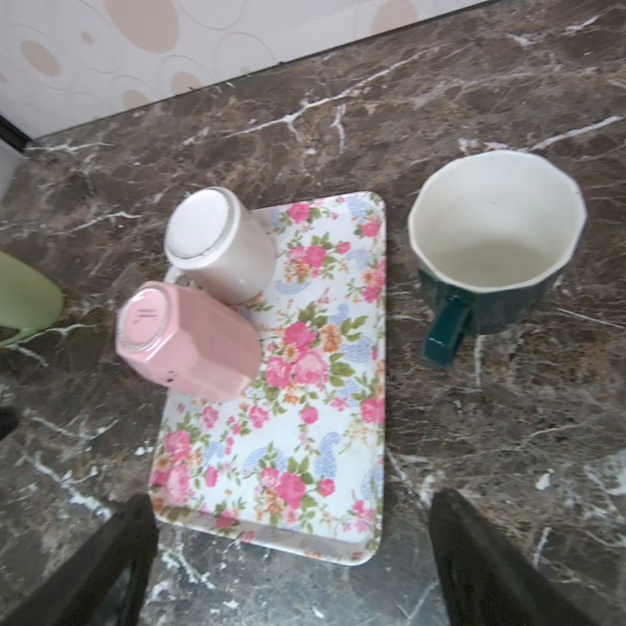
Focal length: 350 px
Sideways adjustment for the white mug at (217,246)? 64 mm to the left.
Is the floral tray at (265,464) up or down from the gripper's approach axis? Down.
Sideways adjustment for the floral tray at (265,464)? 23 mm to the left.
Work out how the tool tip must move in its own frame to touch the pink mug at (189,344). 75 mm to the left, 50 mm down, 158 mm forward.
